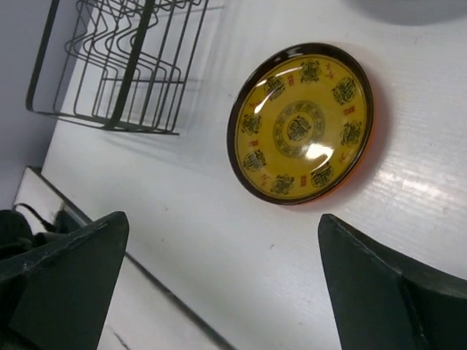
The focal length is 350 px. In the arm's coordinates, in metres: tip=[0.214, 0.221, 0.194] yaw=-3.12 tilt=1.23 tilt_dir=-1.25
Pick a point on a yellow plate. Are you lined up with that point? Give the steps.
Yellow plate: pixel (303, 125)
Going straight down, the gripper lands at: (372, 242)
Gap right in the picture ≈ -0.048 m
Gap up in the picture ≈ 0.108 m
Picture right, in the arm's axes = (cos(yaw), sin(yaw)) = (cos(-3.12), sin(-3.12)) = (-1.000, -0.022)
Picture up, in the arm's axes = (-sin(yaw), cos(yaw)) = (0.022, -1.000)
Move = gap right × picture right + gap up × picture up = -0.048 × (-1.000, -0.022) + 0.108 × (0.022, -1.000) = (0.050, -0.107) m
Target = tip + move = (0.214, 0.221) + (0.050, -0.107) = (0.264, 0.114) m
Length of the move = √(0.050² + (-0.107)²) = 0.118 m
Lined up (within 0.02 m)? 0.118 ≥ 0.02, so no
